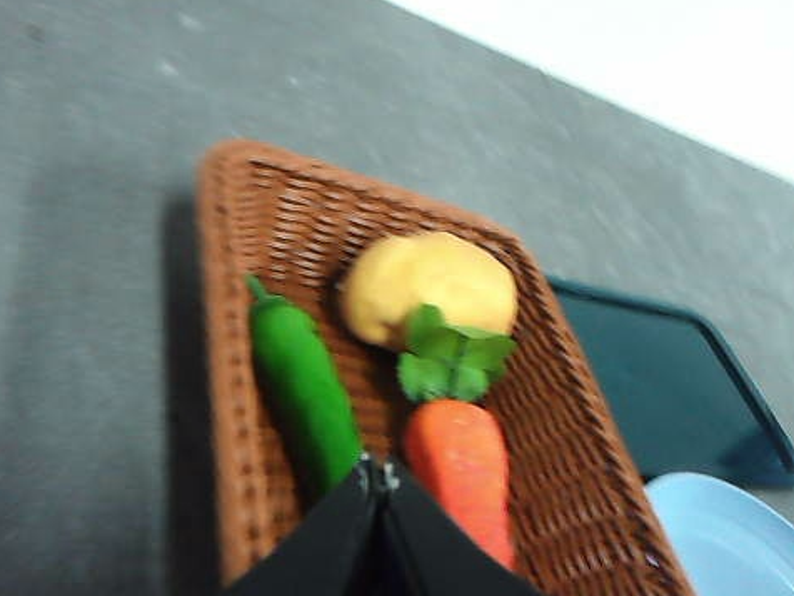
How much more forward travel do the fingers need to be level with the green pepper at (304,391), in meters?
Looks like 0.158 m.
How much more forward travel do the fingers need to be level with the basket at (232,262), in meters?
Looks like 0.166 m.
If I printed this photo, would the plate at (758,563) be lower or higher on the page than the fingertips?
The plate at (758,563) is lower in the photo.
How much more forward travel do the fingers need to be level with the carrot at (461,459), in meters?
Looks like 0.156 m.
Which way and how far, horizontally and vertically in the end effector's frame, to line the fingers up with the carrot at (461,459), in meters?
The sideways and vertical offset from the gripper's axis to the carrot at (461,459) is 0.034 m to the right and 0.086 m down.
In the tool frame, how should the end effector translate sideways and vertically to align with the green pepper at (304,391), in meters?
Move the gripper 0.029 m to the left and 0.057 m down.
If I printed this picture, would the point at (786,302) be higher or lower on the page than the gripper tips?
The point at (786,302) is higher in the picture.
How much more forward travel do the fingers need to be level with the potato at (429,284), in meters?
Looks like 0.213 m.
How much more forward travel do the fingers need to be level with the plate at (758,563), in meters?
Looks like 0.251 m.
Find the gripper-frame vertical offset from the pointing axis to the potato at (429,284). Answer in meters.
The TCP, moving up or down in gripper coordinates to center on the potato at (429,284), needs to go 0.029 m down.
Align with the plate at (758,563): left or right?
Right, as far as I can tell.
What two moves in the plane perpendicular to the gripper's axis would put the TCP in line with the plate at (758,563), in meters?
To line the gripper up with the plate at (758,563) in its own frame, it should move 0.220 m to the right and 0.209 m down.
